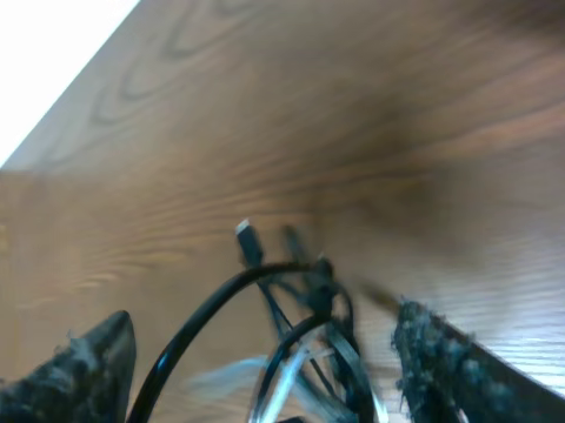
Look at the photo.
Operator: In terms of distance to the camera, which is greater: point 98,120 or point 378,67?
a. point 378,67
b. point 98,120
Robot: b.
Operator: distance camera point 115,45
a. 80.0 centimeters
b. 34.6 centimeters
c. 52.7 centimeters
d. 22.8 centimeters
Robot: c.
Operator: How far back from the lens is point 454,101?
a. 16.1 centimeters
b. 44.8 centimeters
c. 9.6 centimeters
d. 26.8 centimeters
Robot: d.
Operator: Taking depth into account, what's the distance between point 454,101 and point 324,273?
a. 9.0 centimeters
b. 16.5 centimeters
Robot: b.
Operator: Depth reading at point 185,315?
a. 73.7 centimeters
b. 198.5 centimeters
c. 121.0 centimeters
d. 44.9 centimeters
Robot: d.
Operator: So how far away from us is point 324,273 in this picture?
a. 10.9 centimeters
b. 33.2 centimeters
c. 57.9 centimeters
d. 19.1 centimeters
Robot: b.
Operator: Estimate how far from the lens point 312,123 is.
a. 33.6 centimeters
b. 64.1 centimeters
c. 122.0 centimeters
d. 232.3 centimeters
Robot: a.
